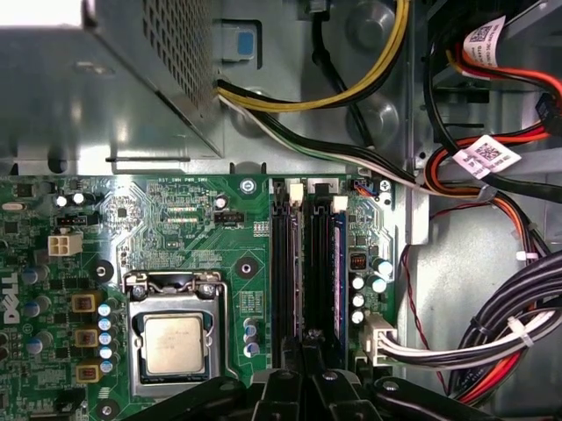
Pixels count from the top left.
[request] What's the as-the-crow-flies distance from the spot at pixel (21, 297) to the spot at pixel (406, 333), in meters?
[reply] 0.213
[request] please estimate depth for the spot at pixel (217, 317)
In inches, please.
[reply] 7.1
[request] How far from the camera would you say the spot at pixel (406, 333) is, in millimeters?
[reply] 204
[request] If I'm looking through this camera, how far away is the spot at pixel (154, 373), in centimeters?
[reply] 18.1
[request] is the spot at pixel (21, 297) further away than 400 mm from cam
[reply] No
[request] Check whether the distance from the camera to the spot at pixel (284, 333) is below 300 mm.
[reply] Yes
